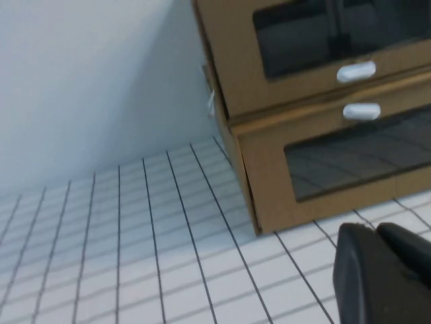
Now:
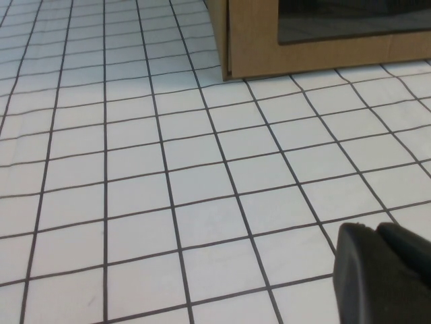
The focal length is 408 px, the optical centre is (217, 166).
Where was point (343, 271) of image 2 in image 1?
on the gripper
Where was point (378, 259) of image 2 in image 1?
on the gripper
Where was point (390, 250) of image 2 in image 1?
on the gripper
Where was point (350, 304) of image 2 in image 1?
on the gripper
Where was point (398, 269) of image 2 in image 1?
on the gripper
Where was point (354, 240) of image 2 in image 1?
on the gripper
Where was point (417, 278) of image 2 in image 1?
on the gripper
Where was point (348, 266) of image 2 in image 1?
on the gripper
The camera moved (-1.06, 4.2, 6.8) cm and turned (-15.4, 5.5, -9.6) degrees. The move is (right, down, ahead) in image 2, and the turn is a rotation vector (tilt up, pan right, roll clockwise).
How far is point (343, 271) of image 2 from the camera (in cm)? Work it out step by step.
Match in image 1: it moves with the camera, so can't triangulate
Depth: about 10.9 cm
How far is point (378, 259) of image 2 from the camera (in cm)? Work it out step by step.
Match in image 1: it moves with the camera, so can't triangulate
Depth: about 9.4 cm
